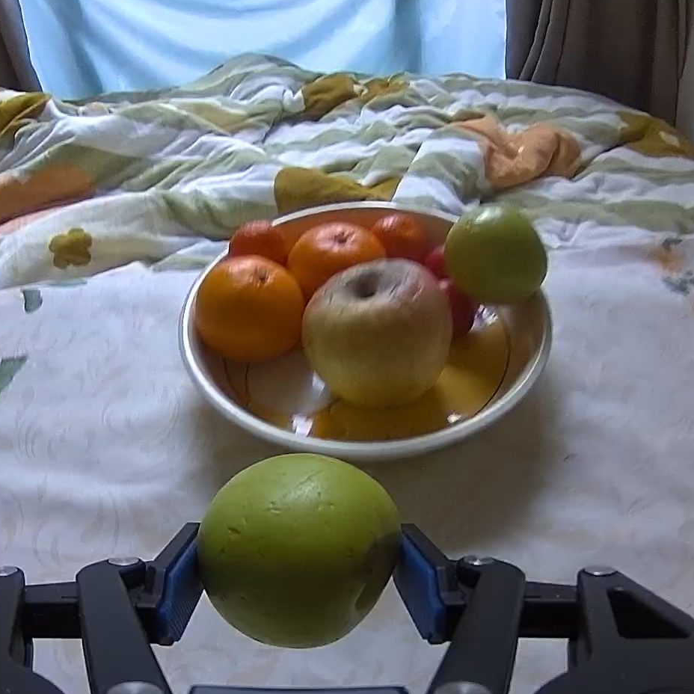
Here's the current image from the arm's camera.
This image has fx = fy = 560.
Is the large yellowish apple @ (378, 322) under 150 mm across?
Yes.
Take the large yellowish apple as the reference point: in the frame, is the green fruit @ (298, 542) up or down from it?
Down.
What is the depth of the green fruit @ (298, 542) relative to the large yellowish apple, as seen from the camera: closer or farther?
Closer.
